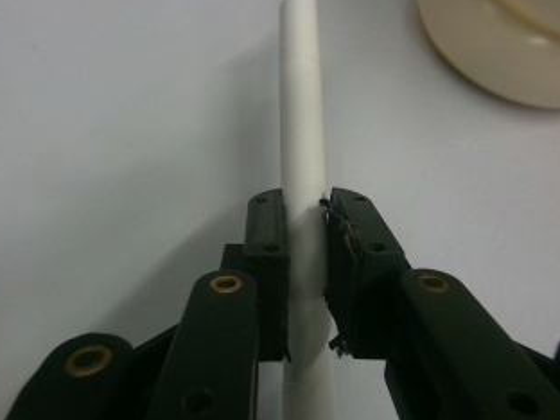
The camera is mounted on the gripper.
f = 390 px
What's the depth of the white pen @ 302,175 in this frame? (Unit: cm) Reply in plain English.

Along the camera's viewing axis, the white pen @ 302,175 is 9.6 centimeters out.

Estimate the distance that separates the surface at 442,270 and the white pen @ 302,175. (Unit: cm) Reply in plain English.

Between the surface at 442,270 and the white pen @ 302,175, the distance is 7.0 centimeters.

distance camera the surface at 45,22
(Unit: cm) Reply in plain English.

The camera sees the surface at 45,22 at a depth of 15.3 centimeters.

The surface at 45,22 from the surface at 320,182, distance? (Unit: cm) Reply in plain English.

In the real scene, the surface at 45,22 and the surface at 320,182 are separated by 13.7 centimeters, point to point.

